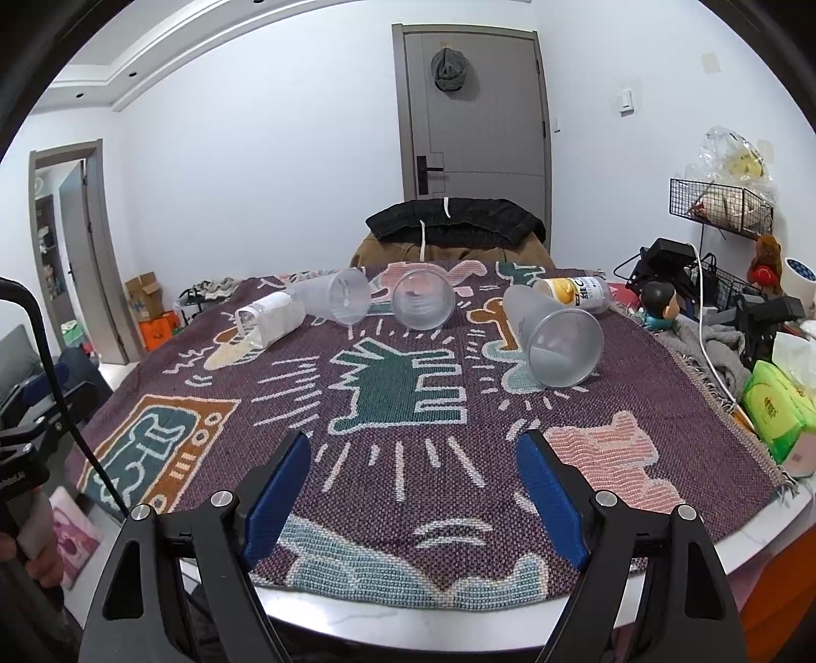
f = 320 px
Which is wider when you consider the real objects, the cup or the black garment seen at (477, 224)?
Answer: the black garment
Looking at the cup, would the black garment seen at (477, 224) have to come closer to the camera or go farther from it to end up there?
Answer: closer
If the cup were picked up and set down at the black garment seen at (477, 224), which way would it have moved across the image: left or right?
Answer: right
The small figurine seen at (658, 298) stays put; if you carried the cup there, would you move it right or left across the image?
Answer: right
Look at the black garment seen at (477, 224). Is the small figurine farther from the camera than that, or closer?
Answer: closer
